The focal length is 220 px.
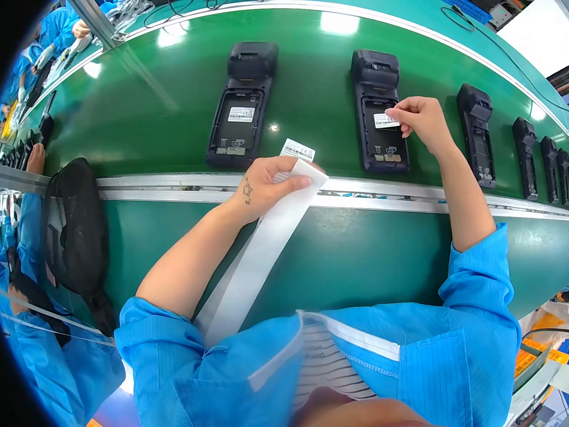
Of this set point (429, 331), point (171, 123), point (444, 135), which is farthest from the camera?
point (171, 123)

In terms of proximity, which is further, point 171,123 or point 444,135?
point 171,123

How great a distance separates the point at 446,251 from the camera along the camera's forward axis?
0.291 meters

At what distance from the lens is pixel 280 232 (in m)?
0.279

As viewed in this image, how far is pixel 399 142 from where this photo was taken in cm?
29.9

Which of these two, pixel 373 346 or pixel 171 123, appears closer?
pixel 373 346

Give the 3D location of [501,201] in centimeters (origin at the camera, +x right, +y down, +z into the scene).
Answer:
(47.4, -2.6, 30.2)

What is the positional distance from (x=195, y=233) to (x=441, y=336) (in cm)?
29.8

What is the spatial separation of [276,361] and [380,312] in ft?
0.481

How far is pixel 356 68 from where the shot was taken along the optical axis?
0.953 ft

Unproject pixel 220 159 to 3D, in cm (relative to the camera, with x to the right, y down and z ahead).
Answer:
(-9.6, -7.8, 30.7)

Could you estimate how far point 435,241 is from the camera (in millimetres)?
293

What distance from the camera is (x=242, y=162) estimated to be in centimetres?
30.4

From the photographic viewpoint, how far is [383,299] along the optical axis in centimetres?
29.7

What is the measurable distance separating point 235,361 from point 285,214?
0.190m

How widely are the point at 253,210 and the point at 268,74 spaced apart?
0.738ft

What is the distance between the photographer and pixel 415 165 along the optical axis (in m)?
0.349

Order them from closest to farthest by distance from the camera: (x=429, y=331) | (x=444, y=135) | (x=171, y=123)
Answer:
1. (x=429, y=331)
2. (x=444, y=135)
3. (x=171, y=123)

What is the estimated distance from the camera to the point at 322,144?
32.2cm

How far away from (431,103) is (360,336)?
1.039 feet

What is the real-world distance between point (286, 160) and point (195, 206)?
258 millimetres

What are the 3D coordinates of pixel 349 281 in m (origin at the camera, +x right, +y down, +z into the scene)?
(0.095, 0.101, 0.304)
